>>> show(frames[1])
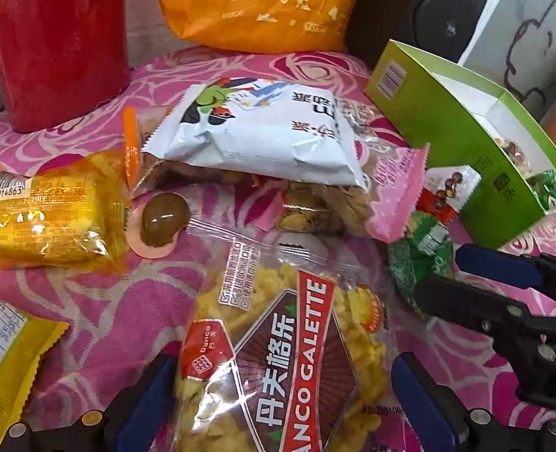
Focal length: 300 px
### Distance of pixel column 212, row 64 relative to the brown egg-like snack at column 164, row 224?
20.9 centimeters

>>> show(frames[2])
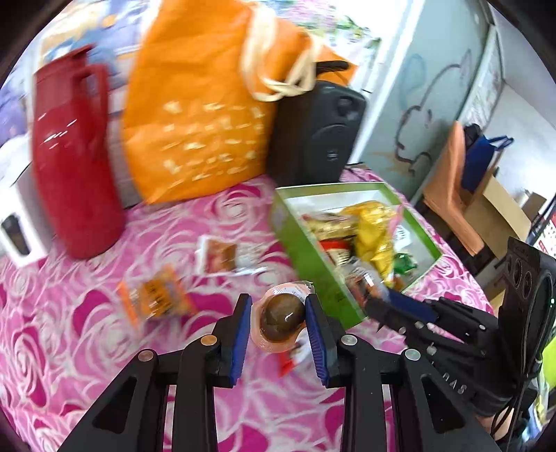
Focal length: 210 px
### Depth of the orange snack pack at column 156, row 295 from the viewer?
19.5 centimeters

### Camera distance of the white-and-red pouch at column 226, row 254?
27.9 centimeters

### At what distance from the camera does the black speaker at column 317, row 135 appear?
29.1 centimeters

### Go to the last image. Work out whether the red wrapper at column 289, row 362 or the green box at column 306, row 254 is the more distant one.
the green box

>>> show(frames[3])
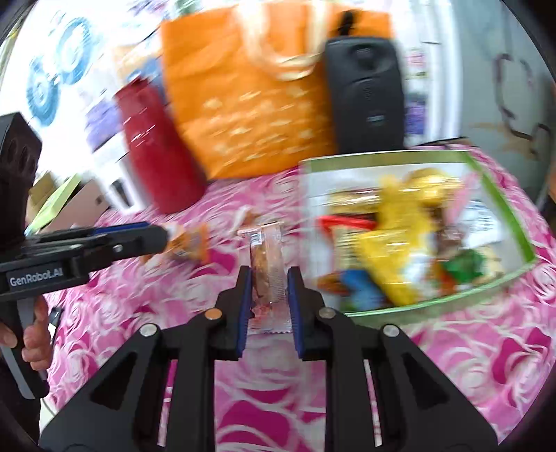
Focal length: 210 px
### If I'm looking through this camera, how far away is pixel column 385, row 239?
14.2 centimeters

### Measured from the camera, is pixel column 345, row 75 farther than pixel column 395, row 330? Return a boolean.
true

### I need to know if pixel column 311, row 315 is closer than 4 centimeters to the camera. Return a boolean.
false

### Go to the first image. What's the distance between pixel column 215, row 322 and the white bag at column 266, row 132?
7.8 centimeters

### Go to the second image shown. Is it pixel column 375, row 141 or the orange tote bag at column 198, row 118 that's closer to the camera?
the orange tote bag at column 198, row 118

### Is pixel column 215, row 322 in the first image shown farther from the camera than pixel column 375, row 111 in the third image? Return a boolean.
false

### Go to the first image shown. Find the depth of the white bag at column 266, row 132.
12.1 centimeters

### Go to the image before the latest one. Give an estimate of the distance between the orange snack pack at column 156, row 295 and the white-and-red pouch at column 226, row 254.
11.1 centimeters

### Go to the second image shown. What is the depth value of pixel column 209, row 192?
34.3 centimeters

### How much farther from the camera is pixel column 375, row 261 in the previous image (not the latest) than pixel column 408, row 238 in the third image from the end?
7.8 centimeters

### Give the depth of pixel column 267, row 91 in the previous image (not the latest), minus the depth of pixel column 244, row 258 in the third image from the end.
15.6 centimeters

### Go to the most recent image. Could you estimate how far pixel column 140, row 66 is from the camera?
31.8 centimeters

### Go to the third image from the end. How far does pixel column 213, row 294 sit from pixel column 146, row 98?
19.8 centimeters

